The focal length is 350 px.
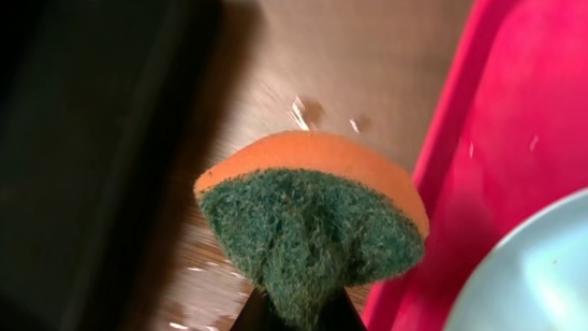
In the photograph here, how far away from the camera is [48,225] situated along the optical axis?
0.796 feet

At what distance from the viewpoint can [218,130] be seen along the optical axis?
211 millimetres

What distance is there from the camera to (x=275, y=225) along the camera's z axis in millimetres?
67

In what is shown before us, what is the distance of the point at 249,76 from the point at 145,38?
8.7cm

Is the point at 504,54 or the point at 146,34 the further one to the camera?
the point at 146,34

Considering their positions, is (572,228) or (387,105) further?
(387,105)

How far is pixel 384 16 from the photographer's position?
0.186 m

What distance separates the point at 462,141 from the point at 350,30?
0.085m

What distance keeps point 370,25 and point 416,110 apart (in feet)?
0.180

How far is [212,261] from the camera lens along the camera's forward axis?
199mm

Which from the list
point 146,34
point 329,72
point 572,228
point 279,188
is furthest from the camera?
point 146,34

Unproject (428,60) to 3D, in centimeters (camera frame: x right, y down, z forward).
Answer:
(6.9, -5.4, 17.5)

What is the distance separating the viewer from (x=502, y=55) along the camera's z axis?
16.1cm

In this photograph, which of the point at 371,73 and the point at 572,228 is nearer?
the point at 572,228

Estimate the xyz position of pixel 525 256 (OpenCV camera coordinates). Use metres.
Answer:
(0.098, 0.038, 0.145)

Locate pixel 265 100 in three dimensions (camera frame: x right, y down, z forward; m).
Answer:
(-0.016, -0.038, 0.203)

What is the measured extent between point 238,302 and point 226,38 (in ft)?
0.516

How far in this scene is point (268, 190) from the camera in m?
0.067

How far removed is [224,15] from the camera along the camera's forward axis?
21.8 cm

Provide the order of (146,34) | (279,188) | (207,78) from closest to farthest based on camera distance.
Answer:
1. (279,188)
2. (207,78)
3. (146,34)

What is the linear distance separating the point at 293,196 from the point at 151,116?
0.444 ft

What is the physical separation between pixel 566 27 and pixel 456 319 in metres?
0.141

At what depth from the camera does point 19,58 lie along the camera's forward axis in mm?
270
